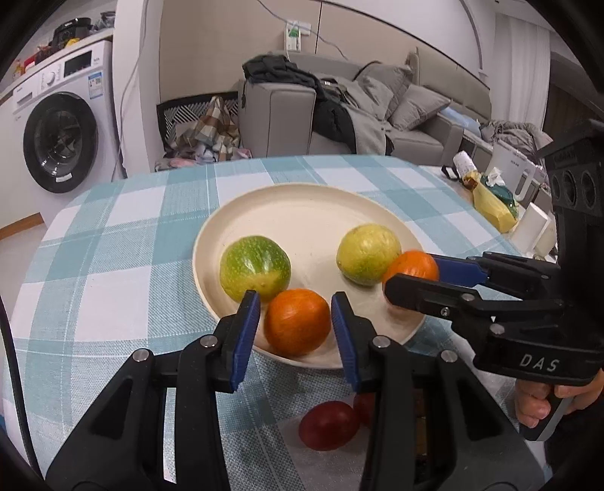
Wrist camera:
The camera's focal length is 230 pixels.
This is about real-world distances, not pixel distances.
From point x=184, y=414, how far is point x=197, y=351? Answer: 2.9 cm
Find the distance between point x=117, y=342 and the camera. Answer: 12.0 cm
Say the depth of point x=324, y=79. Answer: 106.4 cm
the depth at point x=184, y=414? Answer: 4.5 cm
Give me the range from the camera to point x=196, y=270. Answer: 14.7 cm
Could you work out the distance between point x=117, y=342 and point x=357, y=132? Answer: 101.3 cm
